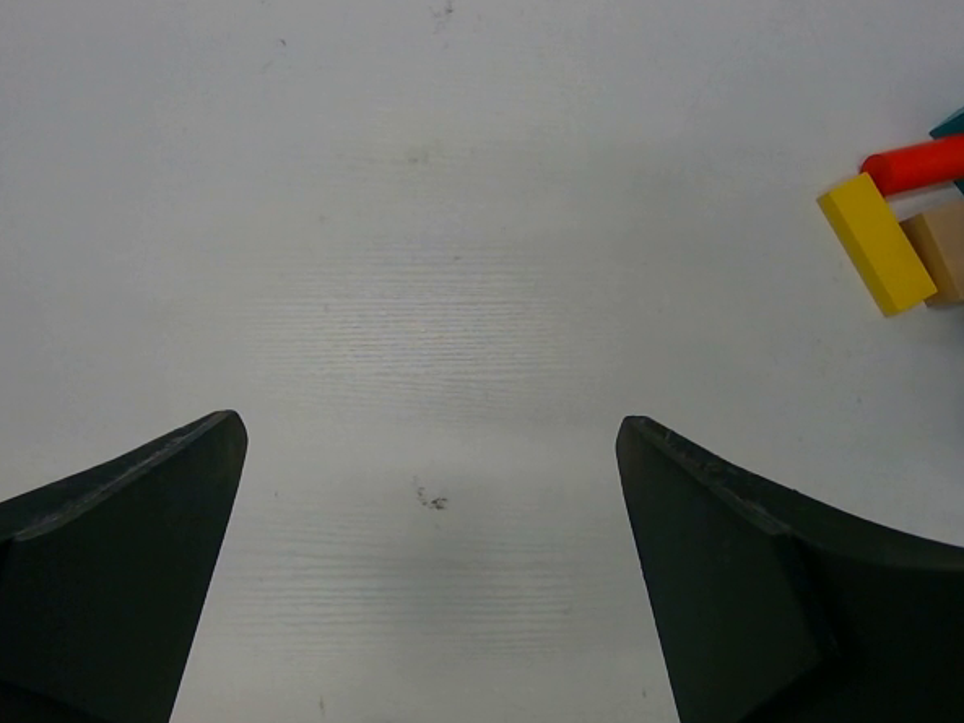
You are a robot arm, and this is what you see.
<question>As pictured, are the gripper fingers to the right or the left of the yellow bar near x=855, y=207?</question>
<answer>left</answer>
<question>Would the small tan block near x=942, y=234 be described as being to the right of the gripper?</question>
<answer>yes</answer>
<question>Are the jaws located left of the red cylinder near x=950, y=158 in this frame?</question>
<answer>yes</answer>
